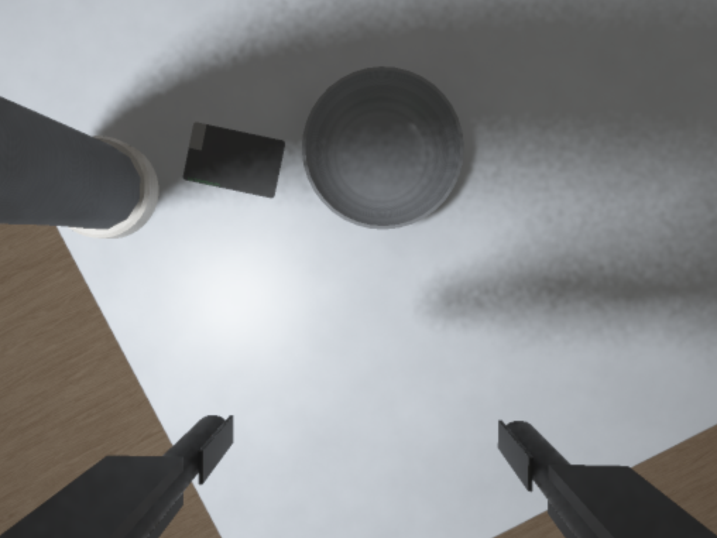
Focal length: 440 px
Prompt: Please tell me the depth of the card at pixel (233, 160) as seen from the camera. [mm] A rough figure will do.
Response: 403mm

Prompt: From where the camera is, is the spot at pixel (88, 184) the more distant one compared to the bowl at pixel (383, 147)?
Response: no

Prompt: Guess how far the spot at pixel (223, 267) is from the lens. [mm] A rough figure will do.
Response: 406mm

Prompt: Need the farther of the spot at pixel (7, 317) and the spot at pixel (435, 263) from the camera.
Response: the spot at pixel (7, 317)

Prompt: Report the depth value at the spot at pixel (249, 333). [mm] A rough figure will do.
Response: 408mm

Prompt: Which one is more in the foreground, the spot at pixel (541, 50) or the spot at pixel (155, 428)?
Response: the spot at pixel (541, 50)

